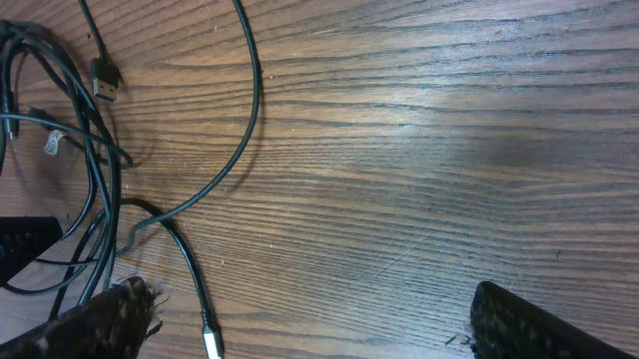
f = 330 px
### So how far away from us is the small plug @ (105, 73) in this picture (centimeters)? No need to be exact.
21 cm

